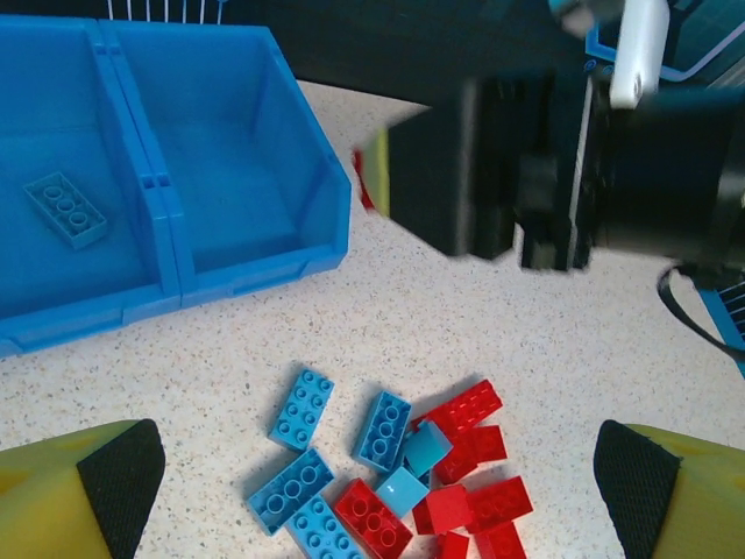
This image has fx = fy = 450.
### Measured only along the gripper's pointing direction, how far away from the fingertips is the blue brick @ (69, 210)? Report lengths in m.
around 0.292 m

### Where does the blue brick @ (69, 210) sit laterally compared with the fingertips? Report lengths in m.
0.263 m left

